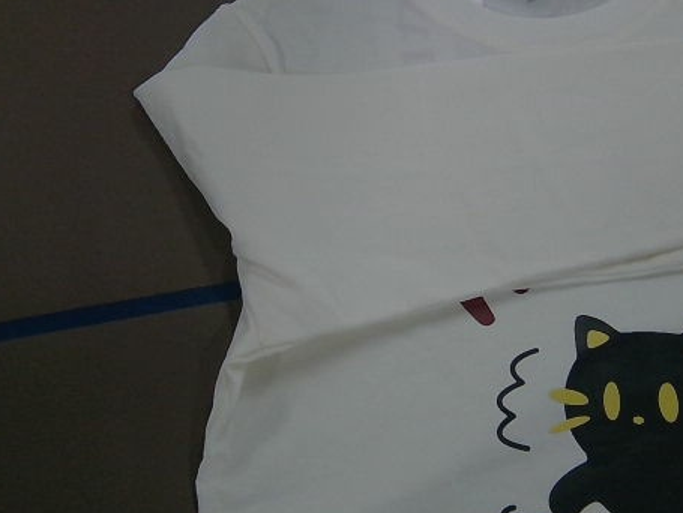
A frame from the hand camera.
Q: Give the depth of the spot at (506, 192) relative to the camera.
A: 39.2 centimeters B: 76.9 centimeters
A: A
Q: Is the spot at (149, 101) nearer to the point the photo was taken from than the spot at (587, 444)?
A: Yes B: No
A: B
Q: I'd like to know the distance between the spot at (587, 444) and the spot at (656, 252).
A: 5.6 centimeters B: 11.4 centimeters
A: B
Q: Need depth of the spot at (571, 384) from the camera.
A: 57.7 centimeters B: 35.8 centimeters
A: B
